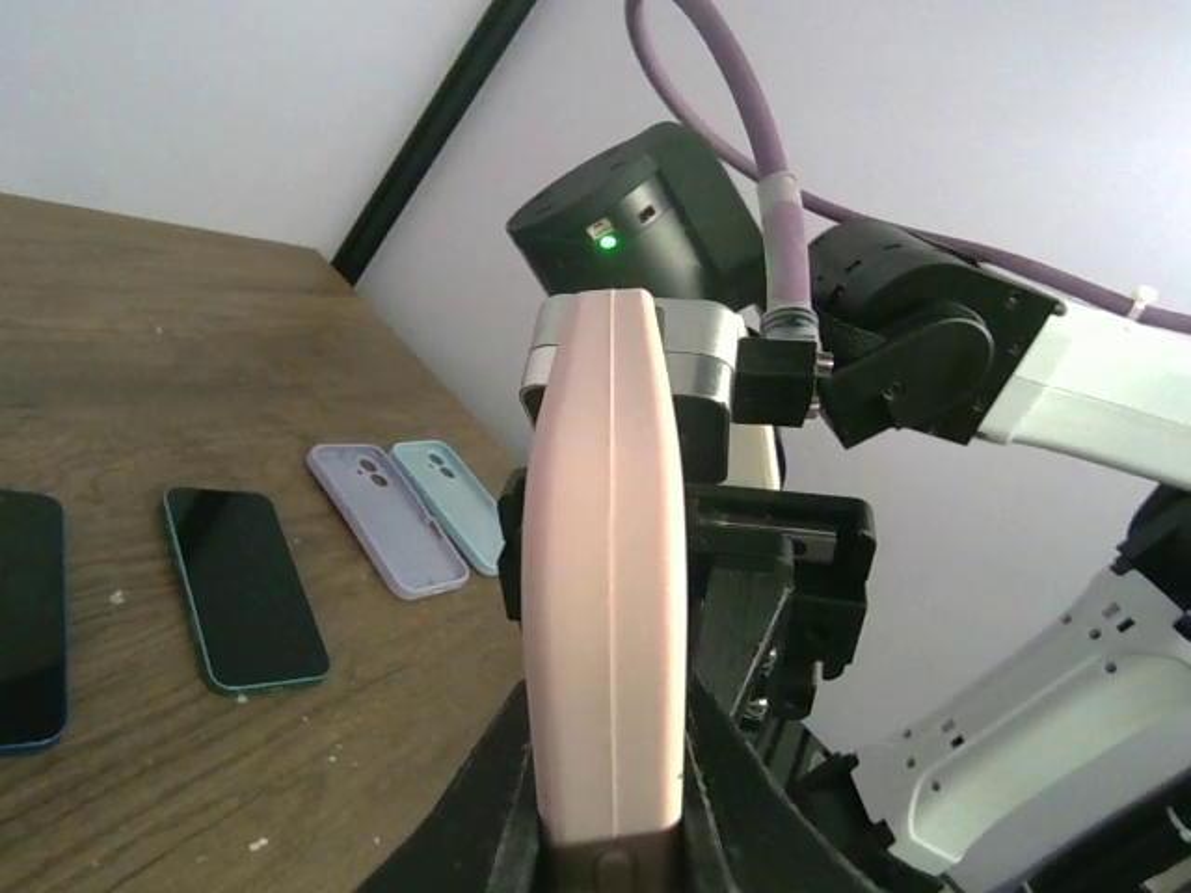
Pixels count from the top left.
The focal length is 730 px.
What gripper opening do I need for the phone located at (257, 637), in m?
Just about 0.069 meters.
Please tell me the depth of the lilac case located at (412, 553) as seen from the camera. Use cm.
Estimated at 56.6 centimeters.
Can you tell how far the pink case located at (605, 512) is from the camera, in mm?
About 60 millimeters.
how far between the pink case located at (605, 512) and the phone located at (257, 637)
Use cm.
Roughly 42.0 centimeters in a straight line.
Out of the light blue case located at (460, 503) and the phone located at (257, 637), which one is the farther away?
I'd go with the light blue case.
